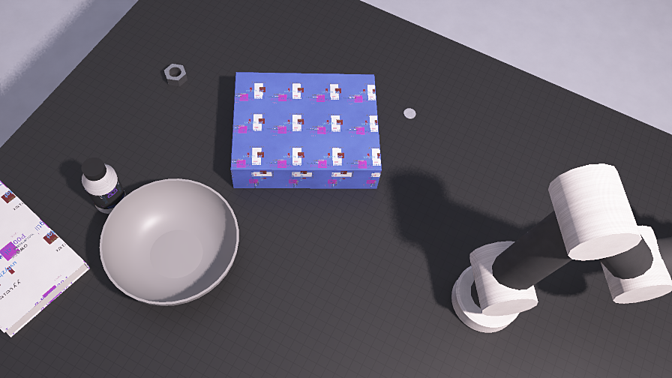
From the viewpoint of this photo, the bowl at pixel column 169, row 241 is 91 centimetres away.
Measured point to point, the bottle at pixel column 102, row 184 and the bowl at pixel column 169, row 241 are 12 centimetres apart.
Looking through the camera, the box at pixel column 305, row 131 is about 95 centimetres away.
